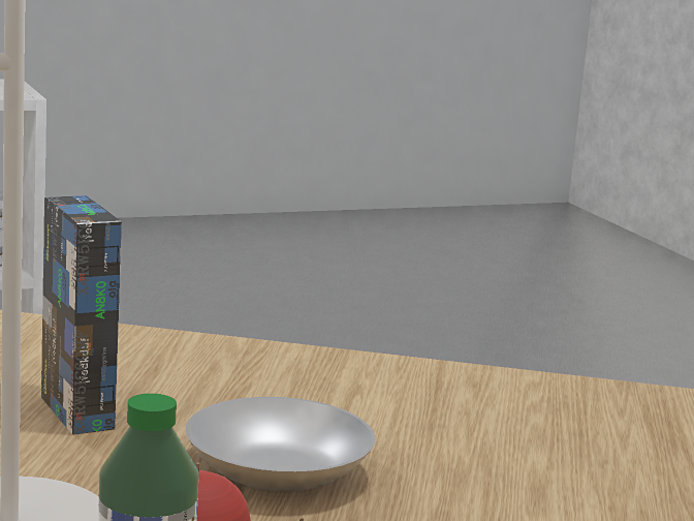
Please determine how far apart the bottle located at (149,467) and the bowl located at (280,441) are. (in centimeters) 35cm
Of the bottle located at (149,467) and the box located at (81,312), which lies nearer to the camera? The bottle
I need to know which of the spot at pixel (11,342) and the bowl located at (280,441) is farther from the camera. The bowl located at (280,441)
